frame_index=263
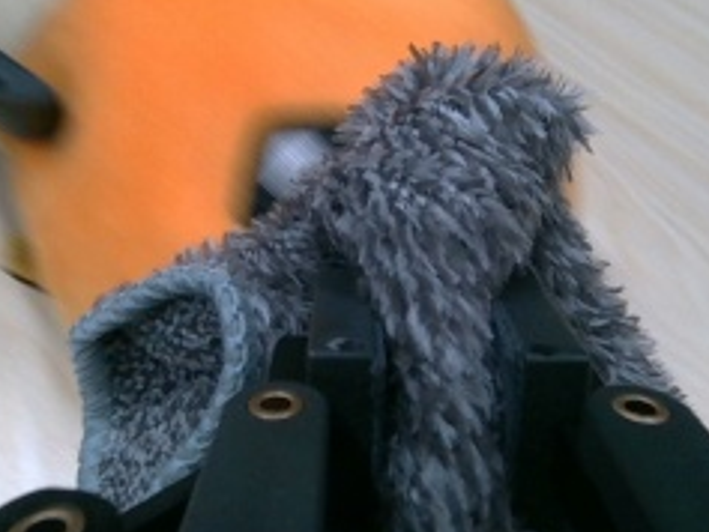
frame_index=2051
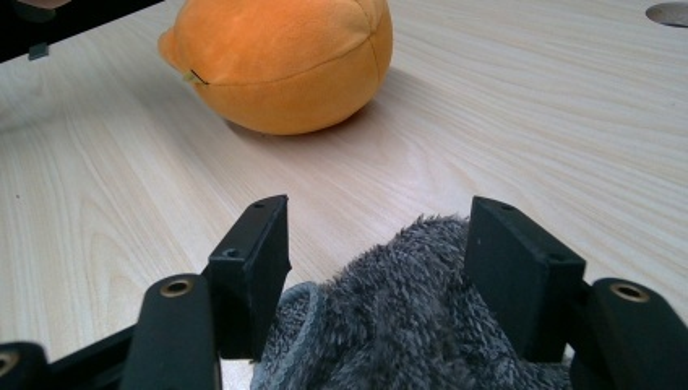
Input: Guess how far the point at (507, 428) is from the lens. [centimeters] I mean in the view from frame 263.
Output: 7.7 centimetres
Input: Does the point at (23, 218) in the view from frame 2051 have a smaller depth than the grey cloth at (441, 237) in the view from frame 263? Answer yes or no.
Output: No
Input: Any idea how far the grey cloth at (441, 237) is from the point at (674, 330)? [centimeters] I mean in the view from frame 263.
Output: 13.0 centimetres
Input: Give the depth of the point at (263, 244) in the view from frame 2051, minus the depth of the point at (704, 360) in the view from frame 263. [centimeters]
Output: -9.9 centimetres
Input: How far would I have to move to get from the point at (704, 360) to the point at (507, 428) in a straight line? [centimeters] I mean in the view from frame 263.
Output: 12.7 centimetres
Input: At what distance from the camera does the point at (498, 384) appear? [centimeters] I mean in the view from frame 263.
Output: 8.0 centimetres
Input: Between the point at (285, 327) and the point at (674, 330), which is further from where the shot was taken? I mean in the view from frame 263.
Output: The point at (674, 330)
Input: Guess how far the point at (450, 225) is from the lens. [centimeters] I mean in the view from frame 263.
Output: 8.4 centimetres
